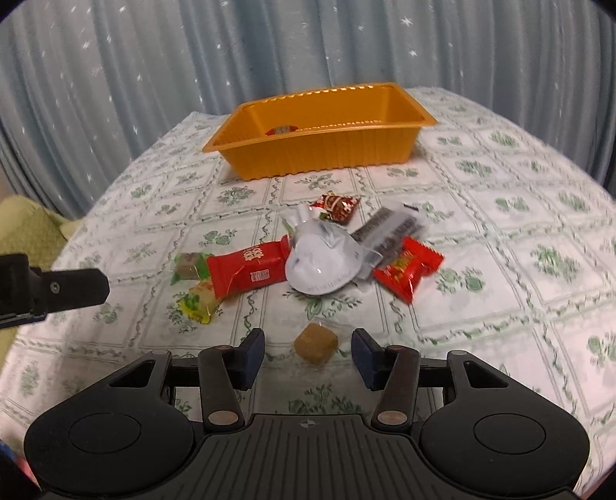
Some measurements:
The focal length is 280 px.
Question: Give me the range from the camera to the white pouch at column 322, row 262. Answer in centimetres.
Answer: Roughly 19.2cm.

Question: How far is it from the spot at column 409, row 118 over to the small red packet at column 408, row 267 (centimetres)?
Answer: Around 25.5cm, point to point.

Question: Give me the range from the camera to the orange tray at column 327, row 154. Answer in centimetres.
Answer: The orange tray at column 327, row 154 sits about 32.1cm away.

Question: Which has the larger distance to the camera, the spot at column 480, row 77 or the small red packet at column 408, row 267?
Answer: The spot at column 480, row 77 lies farther out.

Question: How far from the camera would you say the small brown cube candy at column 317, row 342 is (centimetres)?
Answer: It's roughly 16.5cm from the lens.

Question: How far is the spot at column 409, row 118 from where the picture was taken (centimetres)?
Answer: Maybe 33.0cm.

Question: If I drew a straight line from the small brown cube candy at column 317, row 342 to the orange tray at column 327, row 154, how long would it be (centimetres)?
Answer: ~23.6cm

